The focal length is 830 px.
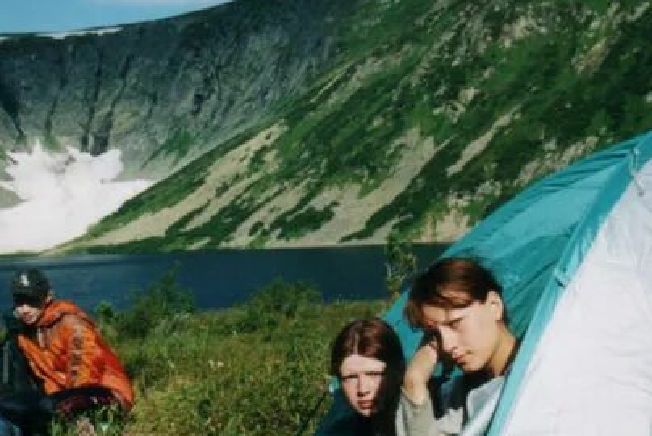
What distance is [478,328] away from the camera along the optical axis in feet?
13.9

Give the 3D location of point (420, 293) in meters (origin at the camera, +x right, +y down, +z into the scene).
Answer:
(0.47, 0.38, 4.22)

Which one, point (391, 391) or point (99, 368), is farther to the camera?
point (99, 368)

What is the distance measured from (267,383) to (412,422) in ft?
13.4

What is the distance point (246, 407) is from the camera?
24.5 ft

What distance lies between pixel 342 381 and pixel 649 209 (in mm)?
1847

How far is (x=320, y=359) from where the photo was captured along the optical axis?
8.96m

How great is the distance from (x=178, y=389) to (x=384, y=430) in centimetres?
380

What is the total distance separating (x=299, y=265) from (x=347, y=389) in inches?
2860

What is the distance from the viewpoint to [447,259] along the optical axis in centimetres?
477

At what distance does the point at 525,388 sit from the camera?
3.99m

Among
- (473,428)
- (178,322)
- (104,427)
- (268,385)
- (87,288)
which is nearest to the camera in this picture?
(473,428)

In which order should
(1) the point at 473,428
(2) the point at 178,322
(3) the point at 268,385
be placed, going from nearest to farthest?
(1) the point at 473,428
(3) the point at 268,385
(2) the point at 178,322

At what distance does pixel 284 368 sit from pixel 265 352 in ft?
6.98

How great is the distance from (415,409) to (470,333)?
0.49 metres

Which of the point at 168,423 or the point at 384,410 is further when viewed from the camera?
the point at 168,423

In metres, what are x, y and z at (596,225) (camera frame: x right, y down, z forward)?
(1.37, 0.05, 4.45)

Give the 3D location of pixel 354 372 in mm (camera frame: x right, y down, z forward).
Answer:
(150, 844, 4512)

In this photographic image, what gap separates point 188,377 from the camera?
29.4 feet

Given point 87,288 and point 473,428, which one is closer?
point 473,428

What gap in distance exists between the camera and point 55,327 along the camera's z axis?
24.1ft

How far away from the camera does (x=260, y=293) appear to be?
70.6ft

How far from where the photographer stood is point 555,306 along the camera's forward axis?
4.19m
